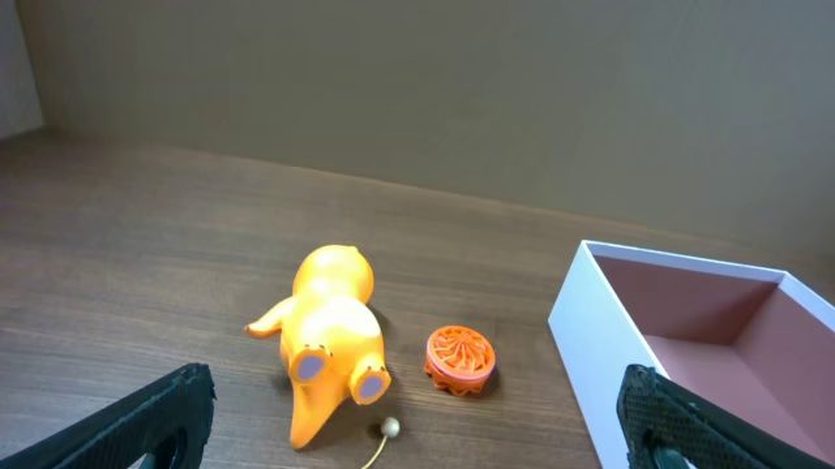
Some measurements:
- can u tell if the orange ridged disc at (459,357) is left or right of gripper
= right
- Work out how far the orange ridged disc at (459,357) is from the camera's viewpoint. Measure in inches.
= 12.2
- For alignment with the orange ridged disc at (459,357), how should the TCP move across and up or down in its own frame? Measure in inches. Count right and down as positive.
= (1.2, 5.7)
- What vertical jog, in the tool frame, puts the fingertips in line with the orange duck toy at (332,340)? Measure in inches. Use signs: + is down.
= 3.5
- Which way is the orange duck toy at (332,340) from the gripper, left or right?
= left
